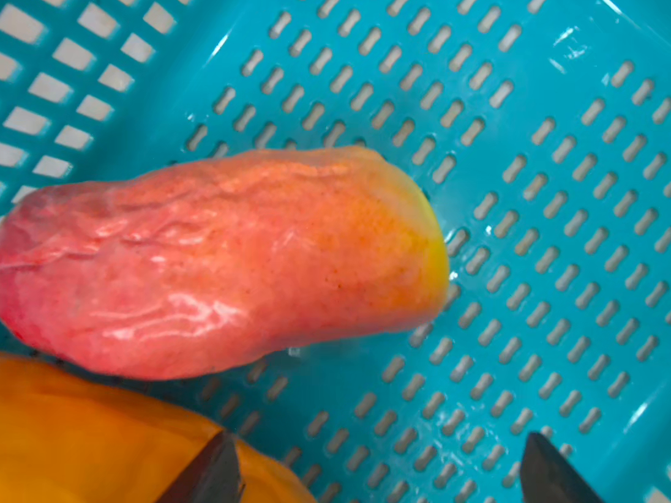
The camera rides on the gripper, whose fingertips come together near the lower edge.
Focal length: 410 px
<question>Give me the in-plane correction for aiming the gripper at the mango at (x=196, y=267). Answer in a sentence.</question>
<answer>Move 1.7 inches to the left and 1.5 inches up to align with the mango at (x=196, y=267).</answer>
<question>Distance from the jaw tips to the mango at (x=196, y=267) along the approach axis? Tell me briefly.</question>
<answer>Estimated 0.7 inches.</answer>
